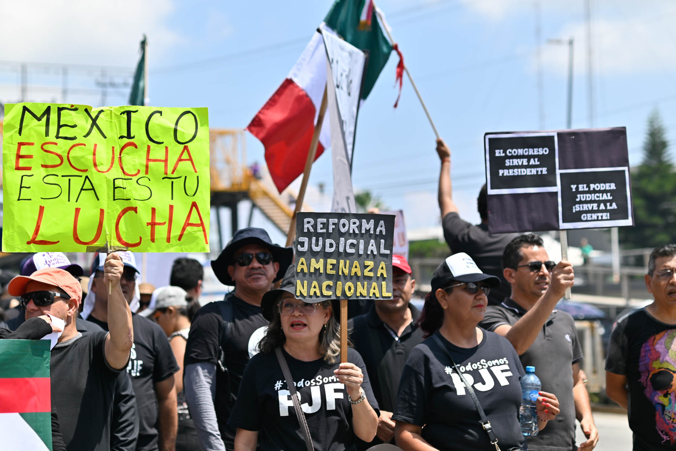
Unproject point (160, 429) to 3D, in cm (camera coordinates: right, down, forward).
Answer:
(-126, 145, 1128)

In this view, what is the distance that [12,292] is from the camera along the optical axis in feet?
27.0

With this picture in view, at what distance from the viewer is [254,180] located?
66.2m

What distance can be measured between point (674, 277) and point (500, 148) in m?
1.34

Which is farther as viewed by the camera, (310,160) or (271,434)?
(310,160)

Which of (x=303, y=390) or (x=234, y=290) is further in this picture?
(x=234, y=290)

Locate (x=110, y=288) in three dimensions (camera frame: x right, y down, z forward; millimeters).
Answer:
(-1121, 310, 7789)

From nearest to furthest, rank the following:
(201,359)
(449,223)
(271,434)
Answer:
(271,434)
(201,359)
(449,223)

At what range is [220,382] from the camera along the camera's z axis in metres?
9.66

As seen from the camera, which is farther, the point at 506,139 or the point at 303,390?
the point at 506,139

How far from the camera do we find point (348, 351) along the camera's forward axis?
831 centimetres

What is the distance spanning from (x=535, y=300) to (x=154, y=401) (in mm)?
2835

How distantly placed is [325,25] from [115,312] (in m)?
8.06

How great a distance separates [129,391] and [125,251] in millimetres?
1313

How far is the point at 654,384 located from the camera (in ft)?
32.2

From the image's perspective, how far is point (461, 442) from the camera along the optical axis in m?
8.00

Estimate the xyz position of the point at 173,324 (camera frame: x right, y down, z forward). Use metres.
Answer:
(-1.50, 0.90, 14.37)

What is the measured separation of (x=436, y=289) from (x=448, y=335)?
0.34 metres

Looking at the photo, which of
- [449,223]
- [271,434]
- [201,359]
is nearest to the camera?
[271,434]

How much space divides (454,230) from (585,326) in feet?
69.7

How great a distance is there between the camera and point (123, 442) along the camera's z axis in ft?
31.2

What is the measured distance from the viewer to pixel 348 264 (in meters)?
7.99

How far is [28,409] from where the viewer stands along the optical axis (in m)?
7.24
